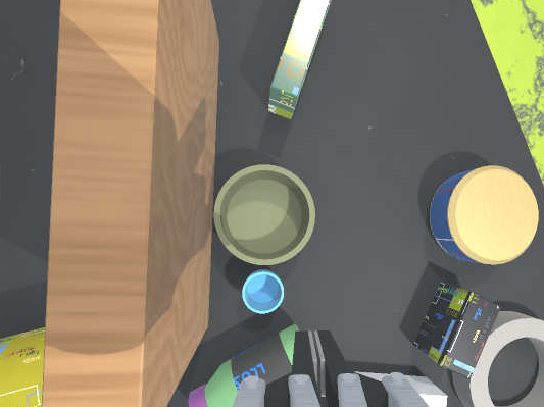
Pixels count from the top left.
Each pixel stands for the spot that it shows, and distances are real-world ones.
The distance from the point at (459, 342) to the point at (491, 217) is 10.6 cm.
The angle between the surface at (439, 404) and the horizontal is 0 deg.
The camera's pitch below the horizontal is 85 deg.
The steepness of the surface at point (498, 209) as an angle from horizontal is 0 deg.
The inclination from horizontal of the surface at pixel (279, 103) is 90 deg.
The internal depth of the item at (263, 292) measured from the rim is 2.1 cm.
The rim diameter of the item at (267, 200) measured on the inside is 6.9 cm.
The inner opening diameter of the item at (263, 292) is 2.9 cm.
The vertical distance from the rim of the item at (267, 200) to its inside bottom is 2.7 cm.
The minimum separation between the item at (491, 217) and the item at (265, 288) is 14.7 cm.
